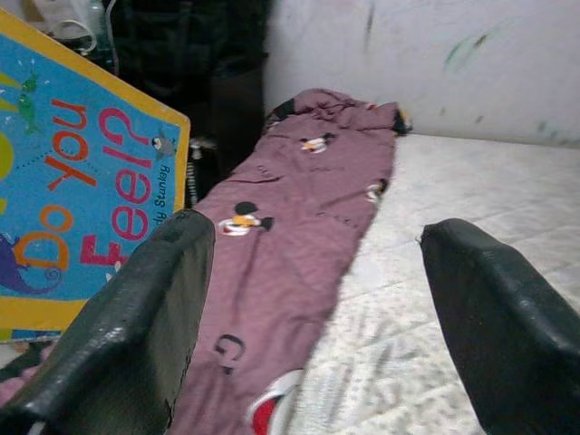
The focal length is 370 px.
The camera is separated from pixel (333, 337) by 57.4 centimeters.
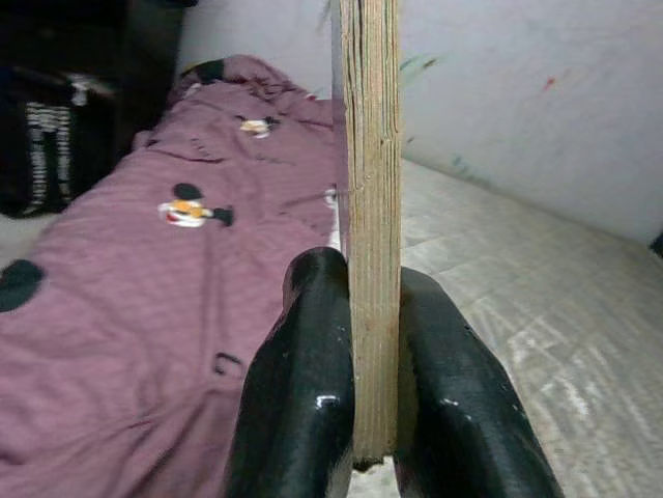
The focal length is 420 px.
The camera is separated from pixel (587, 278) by 117.1 centimeters.
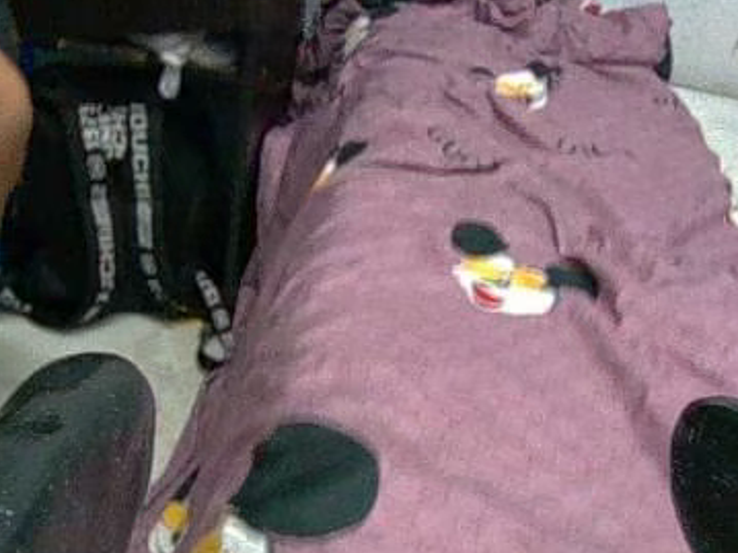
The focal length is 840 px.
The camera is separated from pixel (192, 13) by 101.3 centimeters.
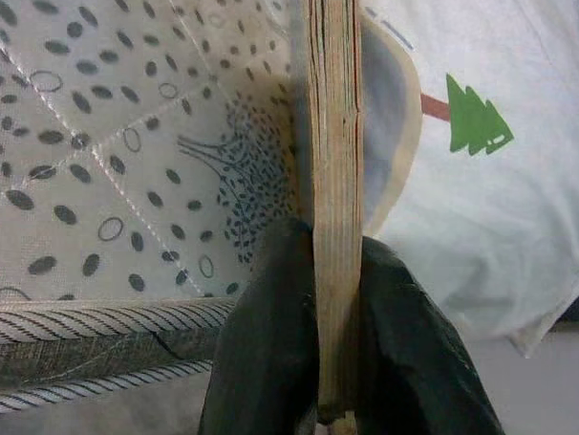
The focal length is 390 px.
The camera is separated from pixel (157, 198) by 16.4 centimeters.
